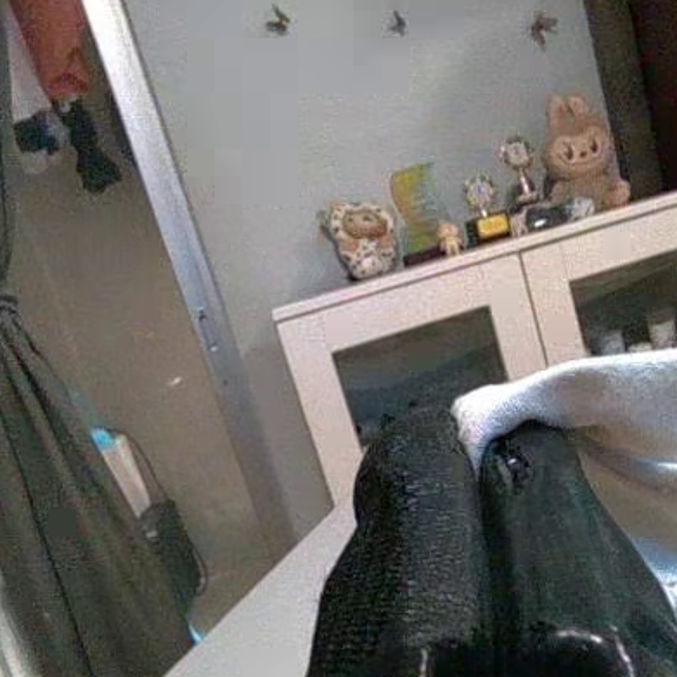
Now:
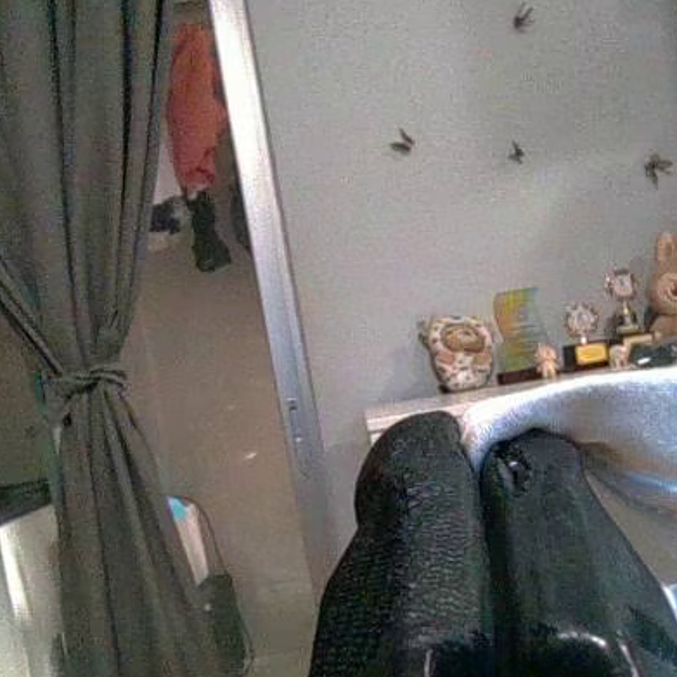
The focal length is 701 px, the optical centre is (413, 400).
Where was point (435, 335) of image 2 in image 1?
[336, 223]
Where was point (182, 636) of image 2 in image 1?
[122, 552]
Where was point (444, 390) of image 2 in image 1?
[351, 279]
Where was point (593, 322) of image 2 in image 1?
[491, 195]
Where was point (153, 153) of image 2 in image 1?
[2, 54]
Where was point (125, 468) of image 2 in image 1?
[33, 395]
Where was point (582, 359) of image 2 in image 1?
[484, 232]
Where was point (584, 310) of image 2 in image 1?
[482, 183]
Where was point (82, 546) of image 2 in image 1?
[2, 479]
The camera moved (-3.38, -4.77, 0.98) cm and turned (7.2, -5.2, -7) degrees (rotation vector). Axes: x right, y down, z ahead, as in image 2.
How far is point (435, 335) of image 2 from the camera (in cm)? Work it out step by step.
Match in image 1: (336, 223)
Lens distortion: small
Corrected for the turn = (336, 223) rotated by (-7.2, 5.2, 7) degrees = (417, 311)
Disparity in y = 311 - 335 = -24 px
Pixels from centre = 311 - 400 = -89 px
Depth = (focal length * move down - pixels from centre * move ahead) / disparity = (701 * (-4.77) - (-89) * 0.98) / (-24) = (-3343.77 - (-87.22)) / (-24) = -3256.55 / (-24) = 135.7 cm
